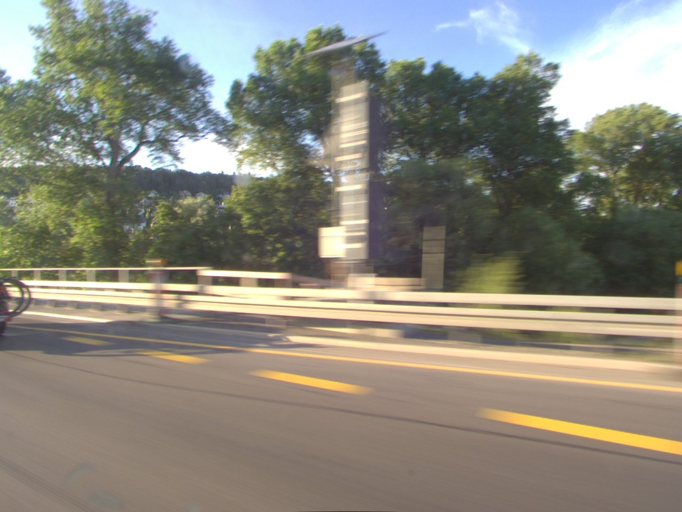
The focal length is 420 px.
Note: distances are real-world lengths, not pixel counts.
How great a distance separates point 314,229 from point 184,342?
34.4 metres

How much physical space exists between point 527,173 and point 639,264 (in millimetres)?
16599

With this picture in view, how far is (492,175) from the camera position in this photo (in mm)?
50308

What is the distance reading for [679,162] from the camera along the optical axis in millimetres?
68829

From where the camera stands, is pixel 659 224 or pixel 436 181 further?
pixel 659 224

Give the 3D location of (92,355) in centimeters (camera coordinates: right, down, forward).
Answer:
(-419, 161, 706)

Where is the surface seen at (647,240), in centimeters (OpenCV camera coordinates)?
(3704, -184, 5033)

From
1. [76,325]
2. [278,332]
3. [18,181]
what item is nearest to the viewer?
[278,332]

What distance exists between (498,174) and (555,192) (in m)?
7.22

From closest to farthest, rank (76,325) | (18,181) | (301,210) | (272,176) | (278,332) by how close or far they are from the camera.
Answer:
(278,332) < (76,325) < (18,181) < (301,210) < (272,176)

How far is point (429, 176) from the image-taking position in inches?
1429

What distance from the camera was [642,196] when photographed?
73393 mm

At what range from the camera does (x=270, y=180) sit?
44.9 m

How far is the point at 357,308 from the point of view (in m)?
7.88

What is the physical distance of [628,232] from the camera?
5038cm

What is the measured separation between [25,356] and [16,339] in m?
1.81

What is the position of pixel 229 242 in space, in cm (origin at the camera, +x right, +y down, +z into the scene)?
(-1005, -119, 3778)

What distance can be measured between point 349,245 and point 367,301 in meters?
1.16

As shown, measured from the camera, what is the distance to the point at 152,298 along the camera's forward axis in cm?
1029

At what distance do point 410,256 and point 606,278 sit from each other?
105 ft

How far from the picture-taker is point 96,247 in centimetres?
3529

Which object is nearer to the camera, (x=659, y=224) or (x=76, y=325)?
(x=76, y=325)

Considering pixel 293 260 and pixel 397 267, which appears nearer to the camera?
pixel 397 267
